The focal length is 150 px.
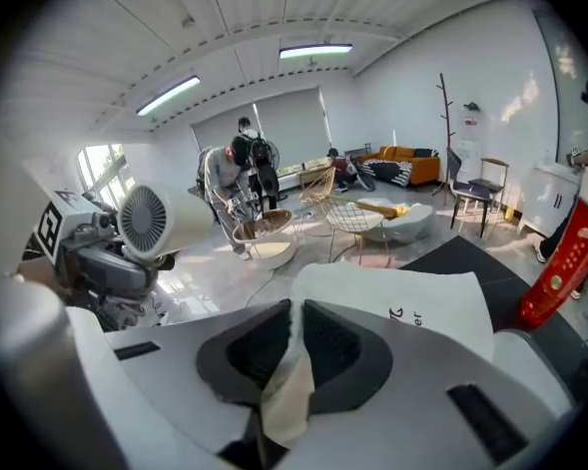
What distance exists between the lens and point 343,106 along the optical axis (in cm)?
310.1

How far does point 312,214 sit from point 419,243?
1540mm

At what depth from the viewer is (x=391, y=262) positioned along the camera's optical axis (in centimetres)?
114.7

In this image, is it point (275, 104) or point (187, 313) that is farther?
point (275, 104)

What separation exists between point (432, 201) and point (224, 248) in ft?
10.568

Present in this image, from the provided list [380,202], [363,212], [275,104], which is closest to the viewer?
[363,212]

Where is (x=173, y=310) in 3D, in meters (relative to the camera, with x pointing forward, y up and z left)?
(1.324, -0.848, 1.332)

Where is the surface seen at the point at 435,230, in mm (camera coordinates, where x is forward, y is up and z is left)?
(1240, 37, -1507)

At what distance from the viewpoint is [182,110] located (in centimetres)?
254.4

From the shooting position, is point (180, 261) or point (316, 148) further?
point (316, 148)

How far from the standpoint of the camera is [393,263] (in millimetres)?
1131

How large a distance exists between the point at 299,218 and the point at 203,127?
362.2 cm

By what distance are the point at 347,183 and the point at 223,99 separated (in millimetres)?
3705

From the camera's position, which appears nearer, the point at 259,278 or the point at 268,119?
the point at 259,278

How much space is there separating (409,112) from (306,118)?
2.439 m

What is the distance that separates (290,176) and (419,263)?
3.941m

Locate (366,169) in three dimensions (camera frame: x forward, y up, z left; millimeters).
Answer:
(3135, 1542, -1711)

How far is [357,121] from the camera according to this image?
3.289 m

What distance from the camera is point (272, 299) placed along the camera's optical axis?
121.4 centimetres

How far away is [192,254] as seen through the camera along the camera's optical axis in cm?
235.2

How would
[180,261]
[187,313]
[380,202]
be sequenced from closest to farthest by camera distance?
1. [187,313]
2. [380,202]
3. [180,261]

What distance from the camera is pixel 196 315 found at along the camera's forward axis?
122.5 cm

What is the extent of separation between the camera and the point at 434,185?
6.726 ft
